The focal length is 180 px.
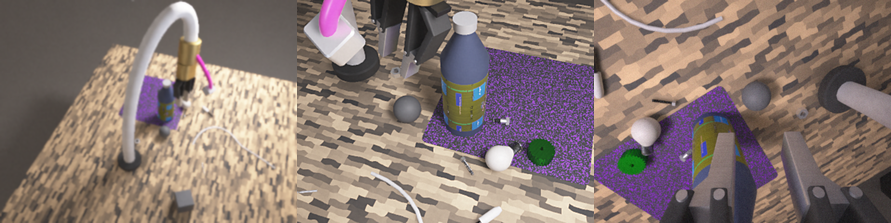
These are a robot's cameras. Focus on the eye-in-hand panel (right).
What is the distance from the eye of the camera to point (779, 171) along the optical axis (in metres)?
0.395

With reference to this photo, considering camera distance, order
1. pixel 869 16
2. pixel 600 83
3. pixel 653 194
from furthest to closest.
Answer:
pixel 653 194, pixel 869 16, pixel 600 83

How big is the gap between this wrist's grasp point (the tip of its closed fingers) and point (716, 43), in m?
0.187

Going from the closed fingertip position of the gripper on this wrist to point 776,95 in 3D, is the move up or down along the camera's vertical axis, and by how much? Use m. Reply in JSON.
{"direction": "up", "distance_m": 0.049}

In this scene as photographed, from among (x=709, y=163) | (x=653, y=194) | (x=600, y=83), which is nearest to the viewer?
(x=709, y=163)

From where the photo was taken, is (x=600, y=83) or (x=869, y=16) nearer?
(x=600, y=83)

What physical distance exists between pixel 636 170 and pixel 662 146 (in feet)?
0.170

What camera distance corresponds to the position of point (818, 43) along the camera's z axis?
0.288 metres

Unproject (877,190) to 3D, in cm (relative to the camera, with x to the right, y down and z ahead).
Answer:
(139.0, 81.1, 180.6)

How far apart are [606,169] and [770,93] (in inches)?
11.49

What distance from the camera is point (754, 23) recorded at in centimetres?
25.0

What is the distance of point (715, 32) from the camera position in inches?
9.55

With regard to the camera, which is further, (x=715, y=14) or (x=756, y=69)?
(x=756, y=69)

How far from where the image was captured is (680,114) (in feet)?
0.914

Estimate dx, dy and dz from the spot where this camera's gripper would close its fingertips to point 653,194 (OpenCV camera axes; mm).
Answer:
(-179, 137, 222)

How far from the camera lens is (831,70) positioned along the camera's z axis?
316mm

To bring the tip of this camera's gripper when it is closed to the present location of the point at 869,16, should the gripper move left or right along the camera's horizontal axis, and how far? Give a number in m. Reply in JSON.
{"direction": "right", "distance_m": 0.199}

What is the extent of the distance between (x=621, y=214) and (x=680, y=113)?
242 mm

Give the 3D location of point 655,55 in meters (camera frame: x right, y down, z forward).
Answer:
(-0.117, -0.075, 0.236)

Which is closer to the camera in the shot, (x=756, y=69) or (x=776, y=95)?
(x=756, y=69)

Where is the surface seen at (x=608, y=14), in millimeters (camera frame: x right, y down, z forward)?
(-157, -114, 206)

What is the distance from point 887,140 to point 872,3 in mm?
342

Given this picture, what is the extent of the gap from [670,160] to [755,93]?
0.195 m

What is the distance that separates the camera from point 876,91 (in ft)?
0.863

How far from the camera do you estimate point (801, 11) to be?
0.260 metres

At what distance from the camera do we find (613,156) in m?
0.280

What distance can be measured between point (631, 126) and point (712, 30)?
0.188 metres
